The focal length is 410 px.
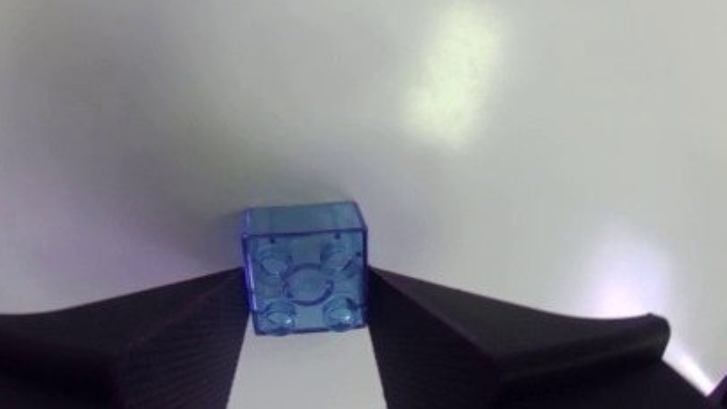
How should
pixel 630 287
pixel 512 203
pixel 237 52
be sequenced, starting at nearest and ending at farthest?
pixel 237 52 → pixel 512 203 → pixel 630 287

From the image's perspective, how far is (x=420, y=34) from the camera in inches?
4.02

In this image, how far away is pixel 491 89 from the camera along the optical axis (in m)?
0.111

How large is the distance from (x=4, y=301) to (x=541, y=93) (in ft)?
0.676

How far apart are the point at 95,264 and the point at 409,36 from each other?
11.8 cm

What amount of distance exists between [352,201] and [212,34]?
0.196ft

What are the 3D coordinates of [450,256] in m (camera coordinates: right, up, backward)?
(0.028, -0.017, -0.127)

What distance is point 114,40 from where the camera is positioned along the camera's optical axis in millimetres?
88

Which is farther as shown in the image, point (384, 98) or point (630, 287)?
point (630, 287)

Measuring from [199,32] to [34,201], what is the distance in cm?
7.7

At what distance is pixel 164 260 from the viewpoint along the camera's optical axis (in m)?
0.112

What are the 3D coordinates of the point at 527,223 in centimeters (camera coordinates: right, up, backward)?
(5.5, -0.7, -12.9)

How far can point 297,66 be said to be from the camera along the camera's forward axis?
10.0 centimetres

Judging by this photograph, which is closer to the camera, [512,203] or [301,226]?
[301,226]

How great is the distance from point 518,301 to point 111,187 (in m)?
0.142

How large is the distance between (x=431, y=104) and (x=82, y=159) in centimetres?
10.2

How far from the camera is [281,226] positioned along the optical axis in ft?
0.315

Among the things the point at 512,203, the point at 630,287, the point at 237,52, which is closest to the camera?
the point at 237,52

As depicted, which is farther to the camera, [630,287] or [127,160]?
[630,287]

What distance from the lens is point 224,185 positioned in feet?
0.352

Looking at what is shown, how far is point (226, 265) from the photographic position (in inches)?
4.56

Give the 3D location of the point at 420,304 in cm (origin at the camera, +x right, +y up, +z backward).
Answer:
(1.0, -1.7, -6.8)

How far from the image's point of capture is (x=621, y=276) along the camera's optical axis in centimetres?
14.9
